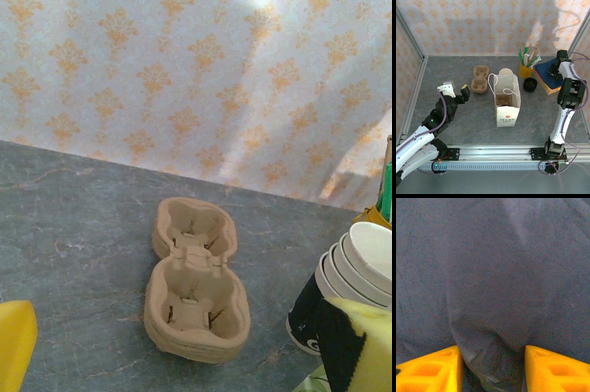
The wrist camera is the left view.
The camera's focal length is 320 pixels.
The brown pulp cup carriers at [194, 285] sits 28.4cm from the gripper's fingertips.
